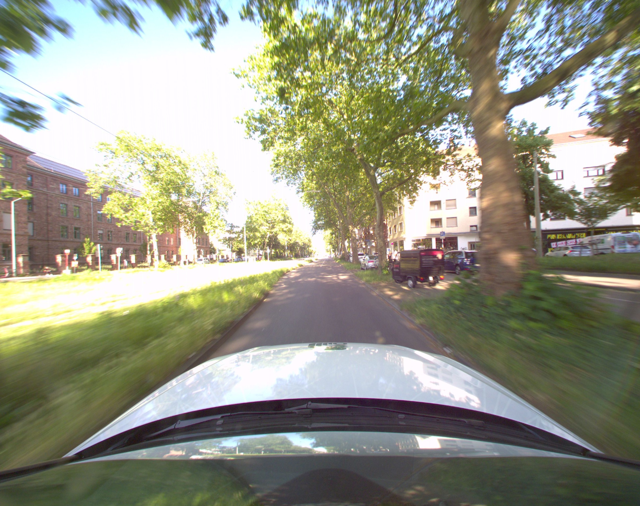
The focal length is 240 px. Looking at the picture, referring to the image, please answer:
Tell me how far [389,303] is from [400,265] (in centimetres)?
379

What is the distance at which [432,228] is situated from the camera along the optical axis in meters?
39.6

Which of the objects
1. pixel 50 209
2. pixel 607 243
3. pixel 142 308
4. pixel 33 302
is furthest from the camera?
pixel 50 209

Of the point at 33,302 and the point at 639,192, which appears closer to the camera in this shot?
the point at 33,302

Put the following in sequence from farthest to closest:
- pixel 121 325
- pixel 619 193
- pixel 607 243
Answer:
pixel 607 243, pixel 619 193, pixel 121 325

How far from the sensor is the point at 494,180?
4.50 m

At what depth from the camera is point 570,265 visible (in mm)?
14108

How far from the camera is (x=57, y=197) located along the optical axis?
132 ft

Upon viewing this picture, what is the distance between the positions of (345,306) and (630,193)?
1606cm

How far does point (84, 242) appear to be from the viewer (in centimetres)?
3880

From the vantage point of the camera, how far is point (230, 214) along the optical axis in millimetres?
51527

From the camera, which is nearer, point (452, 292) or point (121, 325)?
point (121, 325)

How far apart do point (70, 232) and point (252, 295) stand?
180 ft

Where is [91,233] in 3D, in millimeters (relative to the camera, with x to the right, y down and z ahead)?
(-44606, -3443, 45880)

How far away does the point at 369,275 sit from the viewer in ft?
44.4

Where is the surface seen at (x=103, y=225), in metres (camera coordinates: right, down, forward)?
(-44.74, -5.16, 48.45)

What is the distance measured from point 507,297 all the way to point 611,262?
1503 cm

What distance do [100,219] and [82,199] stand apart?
509 centimetres

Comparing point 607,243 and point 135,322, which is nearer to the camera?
point 135,322

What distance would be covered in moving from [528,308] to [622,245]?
2716cm

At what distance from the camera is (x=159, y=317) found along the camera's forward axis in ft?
16.8

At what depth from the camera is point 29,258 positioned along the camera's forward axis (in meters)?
27.5

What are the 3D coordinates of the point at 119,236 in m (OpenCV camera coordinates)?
(-44.52, -3.21, 51.95)
